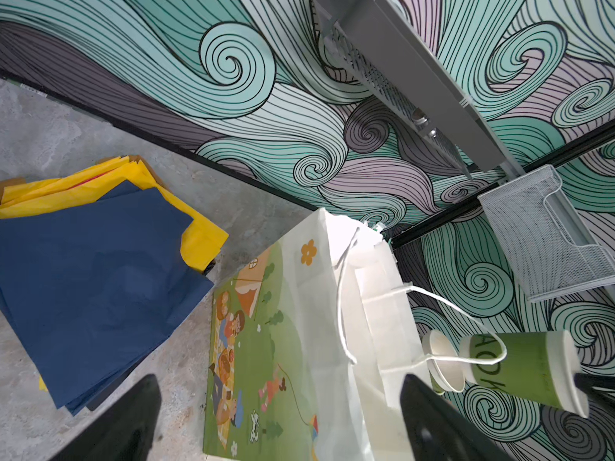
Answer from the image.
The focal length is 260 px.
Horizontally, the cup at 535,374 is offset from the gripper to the right.
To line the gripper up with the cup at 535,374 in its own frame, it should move 31.3 centimetres right and 19.5 centimetres down.
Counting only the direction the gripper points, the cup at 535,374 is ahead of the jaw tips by 14.7 centimetres.
